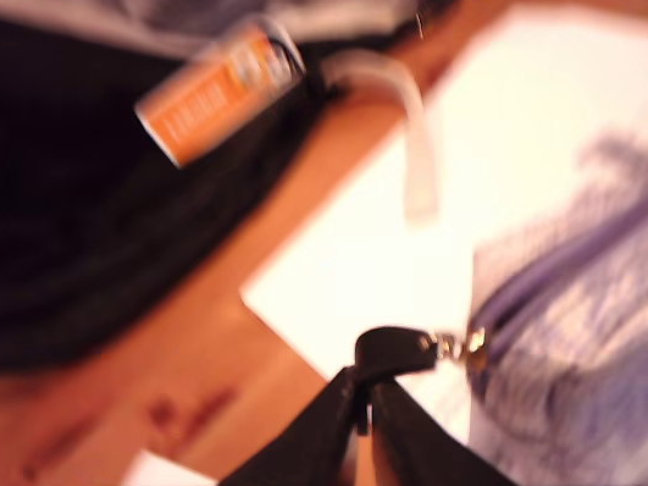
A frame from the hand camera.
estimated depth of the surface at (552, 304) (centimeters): 21.0
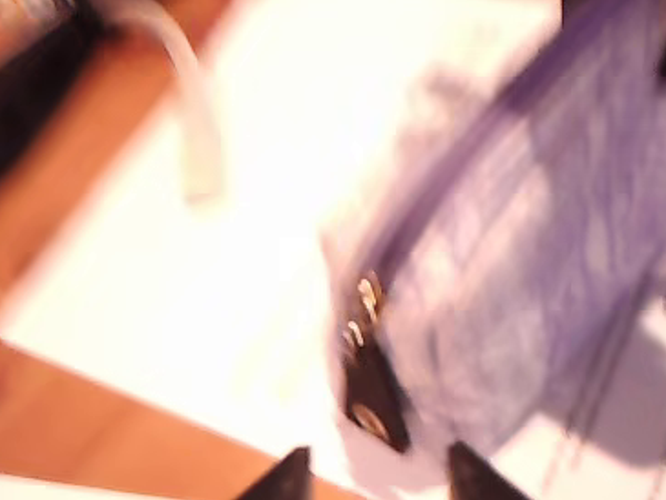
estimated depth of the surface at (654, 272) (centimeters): 24.7
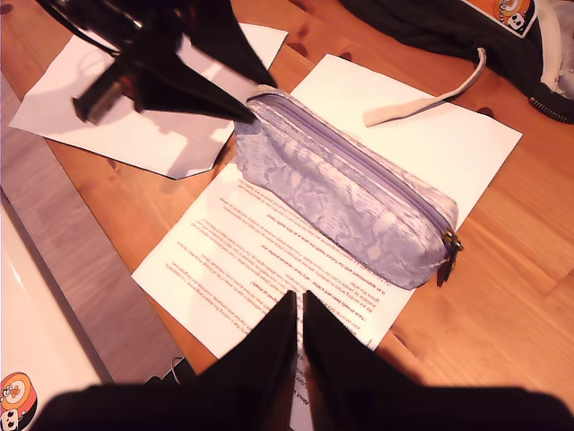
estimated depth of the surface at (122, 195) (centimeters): 41.6
